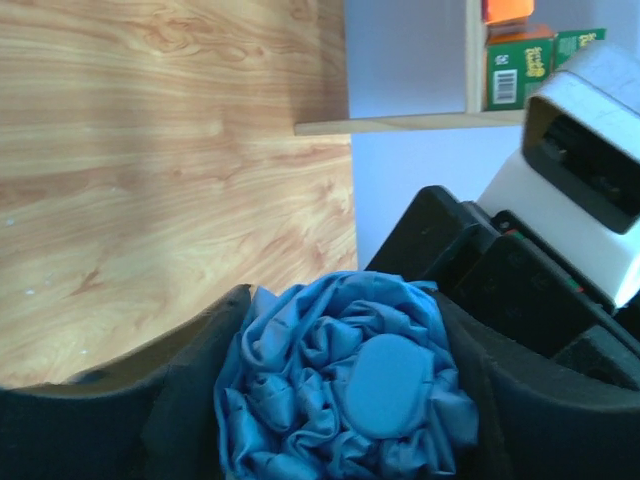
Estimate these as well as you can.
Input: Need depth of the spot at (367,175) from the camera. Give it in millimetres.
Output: Roughly 747mm.
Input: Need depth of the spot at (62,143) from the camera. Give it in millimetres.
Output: Roughly 260mm.
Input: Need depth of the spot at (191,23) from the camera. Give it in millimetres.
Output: Roughly 356mm.
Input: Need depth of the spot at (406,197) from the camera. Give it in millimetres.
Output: Roughly 741mm.
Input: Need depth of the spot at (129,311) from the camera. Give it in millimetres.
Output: Roughly 311mm.
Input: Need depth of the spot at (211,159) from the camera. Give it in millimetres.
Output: Roughly 387mm.
